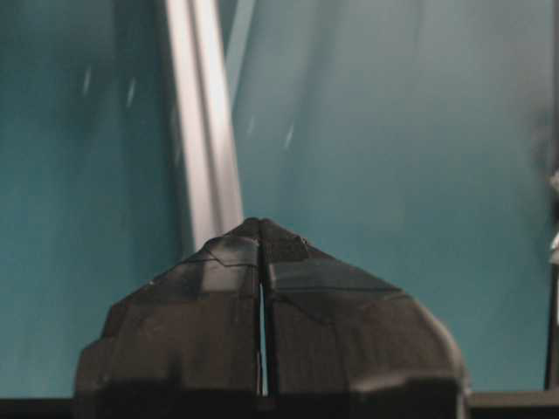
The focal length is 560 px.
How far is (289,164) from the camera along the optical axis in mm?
412

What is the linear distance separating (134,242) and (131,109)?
3.75 inches

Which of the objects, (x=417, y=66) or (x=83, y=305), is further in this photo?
(x=417, y=66)

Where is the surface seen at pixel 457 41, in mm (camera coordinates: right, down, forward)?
(162, -142, 476)

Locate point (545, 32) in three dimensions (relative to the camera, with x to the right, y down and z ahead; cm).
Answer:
(25.0, -15.7, 49.9)

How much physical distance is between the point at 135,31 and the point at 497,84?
0.30m

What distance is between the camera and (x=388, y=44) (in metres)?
0.46

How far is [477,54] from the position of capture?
0.47 m

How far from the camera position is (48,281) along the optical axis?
347 millimetres

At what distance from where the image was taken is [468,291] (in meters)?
0.43

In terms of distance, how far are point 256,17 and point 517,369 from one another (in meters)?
0.34

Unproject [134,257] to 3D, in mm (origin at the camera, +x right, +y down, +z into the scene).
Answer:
(-89, 34, 367)

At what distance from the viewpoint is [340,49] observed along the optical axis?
44.6 cm

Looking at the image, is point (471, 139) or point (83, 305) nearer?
point (83, 305)

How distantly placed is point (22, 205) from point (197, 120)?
0.13 metres

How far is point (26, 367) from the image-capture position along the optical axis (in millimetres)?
332

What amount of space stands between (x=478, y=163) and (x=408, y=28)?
0.417 ft

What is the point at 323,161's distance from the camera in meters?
0.42

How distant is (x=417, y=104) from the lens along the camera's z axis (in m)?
0.46

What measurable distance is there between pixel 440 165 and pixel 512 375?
17.0cm
